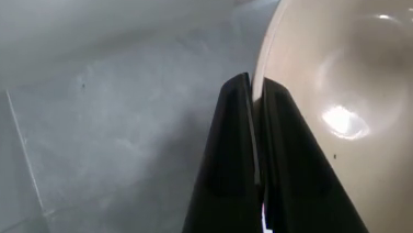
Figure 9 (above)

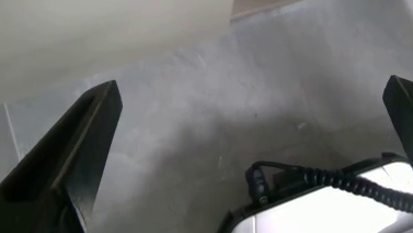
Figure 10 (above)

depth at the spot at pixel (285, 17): 67.4 centimeters
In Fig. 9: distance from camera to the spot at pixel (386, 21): 14.8 centimeters
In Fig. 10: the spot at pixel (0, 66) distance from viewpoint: 42.6 centimeters
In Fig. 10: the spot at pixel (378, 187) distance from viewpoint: 40.5 centimeters
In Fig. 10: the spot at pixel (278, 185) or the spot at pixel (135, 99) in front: The spot at pixel (278, 185)
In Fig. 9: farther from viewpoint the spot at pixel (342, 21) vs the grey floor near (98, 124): The grey floor near (98, 124)
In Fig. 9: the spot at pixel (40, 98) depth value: 66.3 centimeters
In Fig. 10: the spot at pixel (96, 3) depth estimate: 34.0 centimeters
